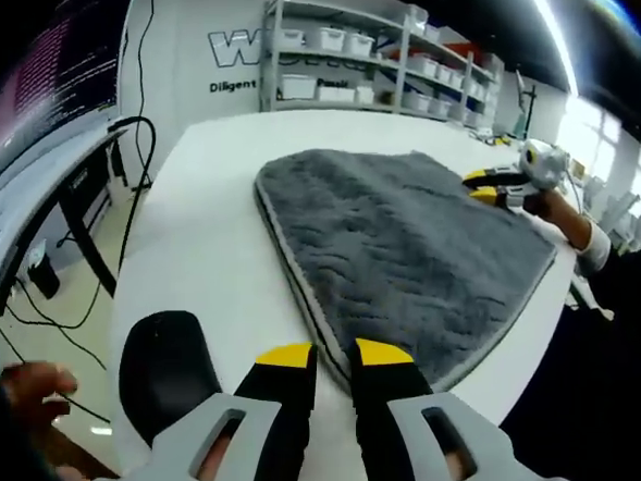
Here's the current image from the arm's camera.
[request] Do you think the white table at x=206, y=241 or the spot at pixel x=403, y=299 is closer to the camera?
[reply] the spot at pixel x=403, y=299
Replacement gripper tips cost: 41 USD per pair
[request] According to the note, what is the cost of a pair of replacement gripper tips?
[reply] 41 USD
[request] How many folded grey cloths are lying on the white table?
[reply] One
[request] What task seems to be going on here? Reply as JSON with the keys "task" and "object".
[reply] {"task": "folding or handling a cloth with two grippers", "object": "grey fluffy towel"}
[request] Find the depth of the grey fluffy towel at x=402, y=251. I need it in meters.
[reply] 0.185 m
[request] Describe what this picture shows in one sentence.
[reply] A gripper with yellow-tipped jaws is at the edge of a folded grey fluffy cloth on a white table, with another yellow-tipped gripper at the far side and shelves of white bins behind.
